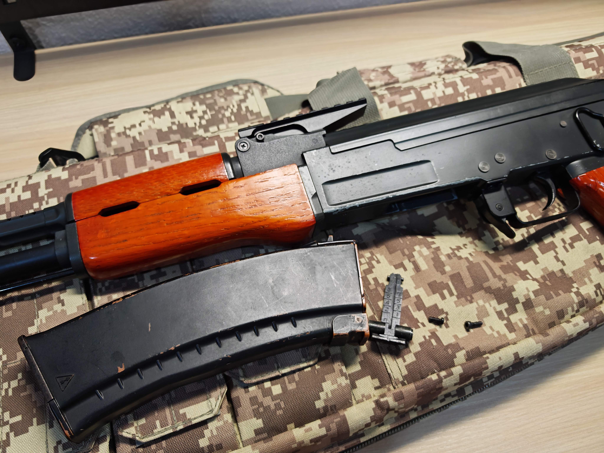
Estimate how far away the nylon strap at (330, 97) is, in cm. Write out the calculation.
Endpoints: (272, 119), (366, 86)
True size ≈ 8.6 cm
Apparent size = √((366 − 272)² + (119 − 86)²) = 100 px
Focal length ≈ 420 px
Depth = focal length × true size / apparent size = 420 × 8.6 / 100 = 36.1 cm
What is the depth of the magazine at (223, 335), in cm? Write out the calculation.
Endpoints: (42, 387), (360, 280)
True size ≈ 22.2 cm
Apparent size = √((360 − 42)² + (387 − 280)²) = 336 px
Depth = focal length × true size / apparent size = 420 × 22.2 / 336 = 27.8 cm
